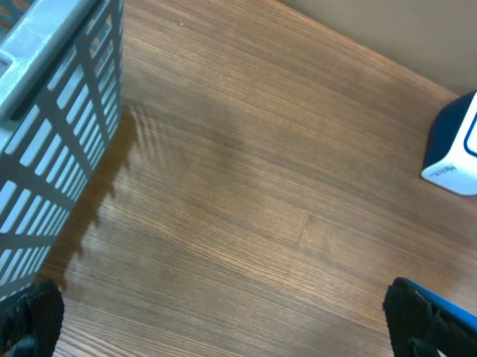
Going 20mm along the direction the fingers point: short of the grey slatted plastic basket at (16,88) still? Write 1 for yes and 0 for no.
1
How should I move, left or right, to get my gripper in line with the grey slatted plastic basket?
left
The grey slatted plastic basket: does the gripper go up or down in its camera picture to point straight at it?
up
